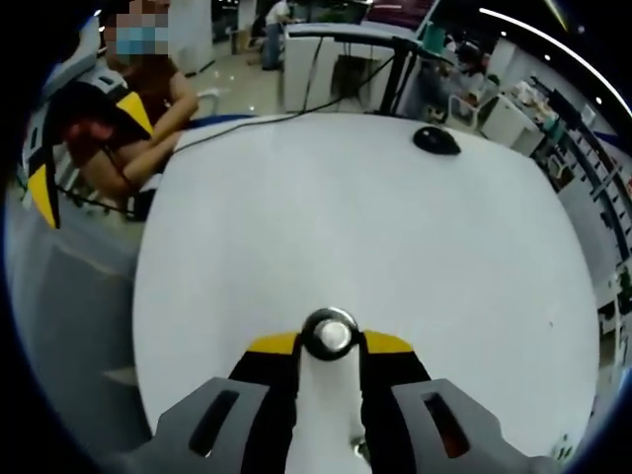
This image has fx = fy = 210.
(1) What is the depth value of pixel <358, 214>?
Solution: 23.0 cm
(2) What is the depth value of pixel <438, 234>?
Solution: 22.8 cm
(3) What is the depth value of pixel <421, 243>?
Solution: 22.0 cm
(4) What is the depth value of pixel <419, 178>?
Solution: 27.4 cm
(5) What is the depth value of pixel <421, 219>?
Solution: 23.6 cm
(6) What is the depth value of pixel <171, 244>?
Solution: 19.0 cm
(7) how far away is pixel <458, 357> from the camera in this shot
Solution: 15.8 cm
